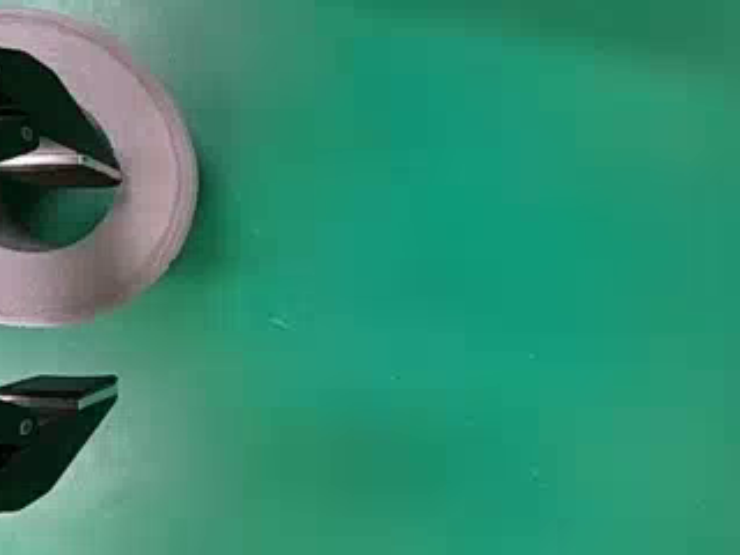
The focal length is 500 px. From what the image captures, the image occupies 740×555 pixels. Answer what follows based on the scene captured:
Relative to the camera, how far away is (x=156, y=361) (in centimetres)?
21.4

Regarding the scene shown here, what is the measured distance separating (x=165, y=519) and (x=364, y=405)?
0.107 meters

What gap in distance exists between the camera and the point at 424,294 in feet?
0.828

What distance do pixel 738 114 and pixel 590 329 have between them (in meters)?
0.157

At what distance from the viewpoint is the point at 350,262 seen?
23.8 cm

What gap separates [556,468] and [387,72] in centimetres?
23.4

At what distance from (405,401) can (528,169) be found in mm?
135

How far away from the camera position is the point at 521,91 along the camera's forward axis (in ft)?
0.849

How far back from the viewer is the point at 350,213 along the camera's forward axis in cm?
23.6

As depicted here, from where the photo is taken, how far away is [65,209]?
0.202 m

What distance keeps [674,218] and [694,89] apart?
73 millimetres

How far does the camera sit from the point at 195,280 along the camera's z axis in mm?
216

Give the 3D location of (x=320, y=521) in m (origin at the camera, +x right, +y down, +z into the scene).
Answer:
(-0.025, 0.122, 0.247)

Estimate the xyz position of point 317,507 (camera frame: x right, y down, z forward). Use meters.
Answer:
(-0.026, 0.115, 0.246)

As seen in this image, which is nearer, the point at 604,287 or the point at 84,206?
the point at 84,206

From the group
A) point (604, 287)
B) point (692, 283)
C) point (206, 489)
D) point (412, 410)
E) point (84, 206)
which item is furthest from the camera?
point (692, 283)

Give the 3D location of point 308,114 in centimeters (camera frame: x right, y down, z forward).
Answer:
(-2.8, -7.3, 22.4)

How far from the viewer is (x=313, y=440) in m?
0.241

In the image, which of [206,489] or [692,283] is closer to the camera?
[206,489]

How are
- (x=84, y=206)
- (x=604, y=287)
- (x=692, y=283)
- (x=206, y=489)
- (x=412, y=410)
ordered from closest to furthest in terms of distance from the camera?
(x=84, y=206) → (x=206, y=489) → (x=412, y=410) → (x=604, y=287) → (x=692, y=283)

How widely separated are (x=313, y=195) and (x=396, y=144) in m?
0.047

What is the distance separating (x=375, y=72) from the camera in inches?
9.14

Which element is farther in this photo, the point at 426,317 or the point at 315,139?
the point at 426,317
